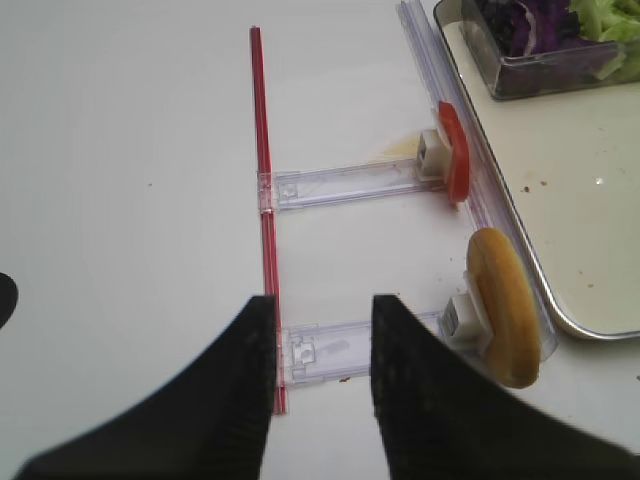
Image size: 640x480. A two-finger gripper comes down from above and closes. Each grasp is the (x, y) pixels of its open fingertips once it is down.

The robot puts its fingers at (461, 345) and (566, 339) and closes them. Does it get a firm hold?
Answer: Yes

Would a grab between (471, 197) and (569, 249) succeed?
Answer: No

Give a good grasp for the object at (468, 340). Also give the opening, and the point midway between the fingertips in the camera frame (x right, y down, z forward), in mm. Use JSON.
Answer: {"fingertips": [[443, 255], [563, 342]], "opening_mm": 78, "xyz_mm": [103, 45, 282]}

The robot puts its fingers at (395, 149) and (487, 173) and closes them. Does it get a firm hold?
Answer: Yes

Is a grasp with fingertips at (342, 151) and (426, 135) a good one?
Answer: No

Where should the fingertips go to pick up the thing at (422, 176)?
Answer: [[405, 161], [471, 155]]

